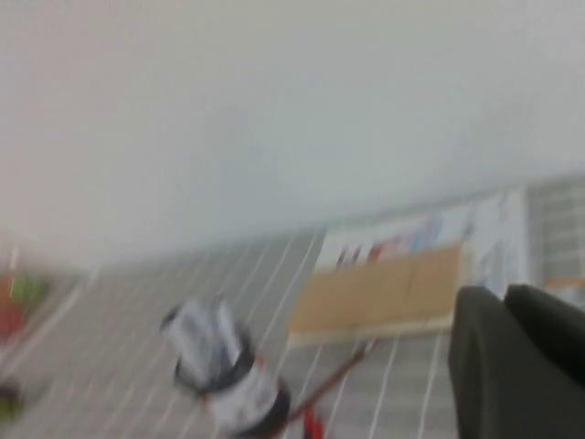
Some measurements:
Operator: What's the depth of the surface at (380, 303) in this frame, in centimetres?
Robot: 60.1 centimetres.
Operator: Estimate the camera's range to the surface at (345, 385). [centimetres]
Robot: 55.7 centimetres.
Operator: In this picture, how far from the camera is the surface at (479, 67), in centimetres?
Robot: 58.4 centimetres.
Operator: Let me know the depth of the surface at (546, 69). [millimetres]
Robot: 565 millimetres.
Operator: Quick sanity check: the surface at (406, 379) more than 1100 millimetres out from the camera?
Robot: Nope.
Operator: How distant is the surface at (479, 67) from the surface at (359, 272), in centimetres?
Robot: 26.5 centimetres.
